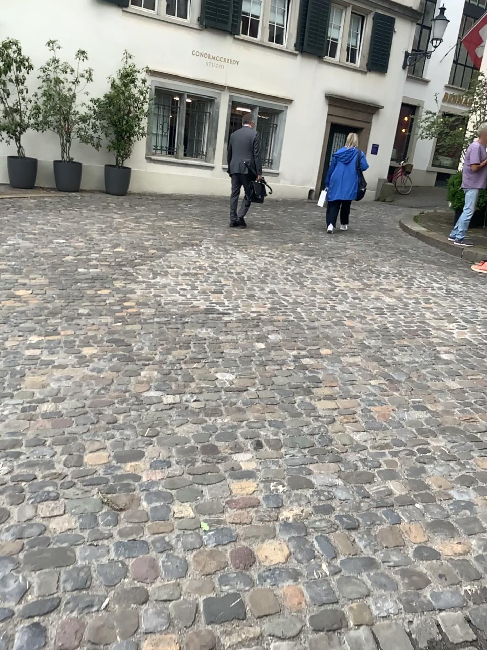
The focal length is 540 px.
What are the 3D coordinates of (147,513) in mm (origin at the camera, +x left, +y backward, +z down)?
(347, -1965, 708)

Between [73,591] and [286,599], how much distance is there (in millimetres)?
642

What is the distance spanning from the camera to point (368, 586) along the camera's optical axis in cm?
173

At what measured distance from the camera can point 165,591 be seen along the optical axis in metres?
1.64

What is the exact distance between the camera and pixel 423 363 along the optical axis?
11.9 ft

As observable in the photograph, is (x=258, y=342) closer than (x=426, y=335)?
Yes

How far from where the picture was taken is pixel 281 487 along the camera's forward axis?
2178 mm

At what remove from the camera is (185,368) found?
10.6 feet

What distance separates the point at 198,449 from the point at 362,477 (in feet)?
2.37

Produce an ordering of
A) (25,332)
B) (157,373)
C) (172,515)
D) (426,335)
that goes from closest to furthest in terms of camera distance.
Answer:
(172,515)
(157,373)
(25,332)
(426,335)

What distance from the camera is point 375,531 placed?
197 centimetres

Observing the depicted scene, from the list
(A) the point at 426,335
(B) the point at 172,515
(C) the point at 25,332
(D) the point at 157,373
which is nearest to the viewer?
(B) the point at 172,515

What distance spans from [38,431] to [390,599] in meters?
1.62

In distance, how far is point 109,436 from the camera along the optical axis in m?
2.44

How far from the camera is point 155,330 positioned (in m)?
3.80

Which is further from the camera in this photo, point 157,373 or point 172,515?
point 157,373

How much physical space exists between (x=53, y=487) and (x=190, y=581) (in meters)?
0.70

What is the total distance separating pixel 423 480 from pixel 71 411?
5.44 feet

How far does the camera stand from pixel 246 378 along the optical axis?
3160mm

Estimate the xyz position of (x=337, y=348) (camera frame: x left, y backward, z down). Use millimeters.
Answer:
(-660, -3764, 209)

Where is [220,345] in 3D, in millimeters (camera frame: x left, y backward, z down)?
(147, -3621, 184)

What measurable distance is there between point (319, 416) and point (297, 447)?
0.35 meters

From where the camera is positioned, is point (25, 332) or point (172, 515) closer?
point (172, 515)
